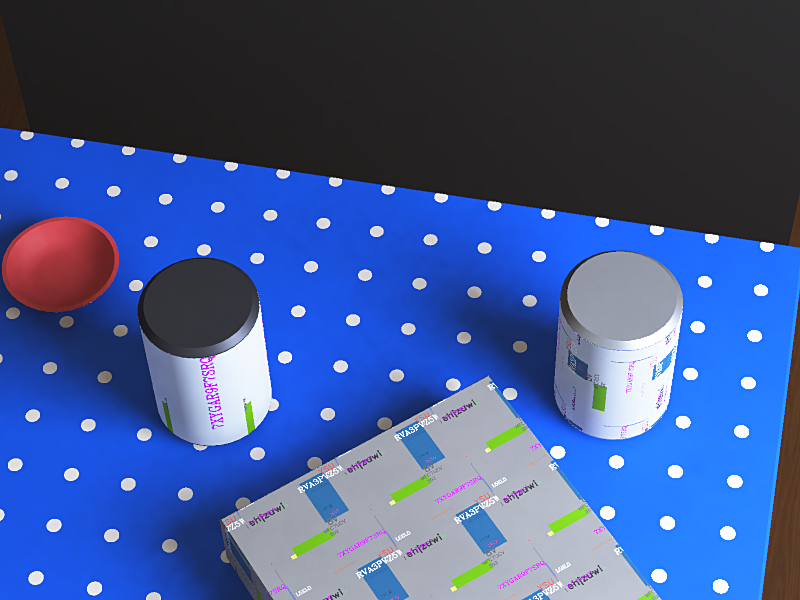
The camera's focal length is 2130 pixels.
> Need depth of the point at 673,23 from the camera. (Unit: meters) Answer in a sentence.
It's about 1.77 m away.
> What depth does the camera see the can @ 616,344 at? (Unit: meters) Tell me briefly.
Close to 1.26 m.
> Along the viewing direction, how far away is the bowl @ 60,264? (Unit: meters) Answer in a sentence.
The bowl @ 60,264 sits about 1.44 m away.
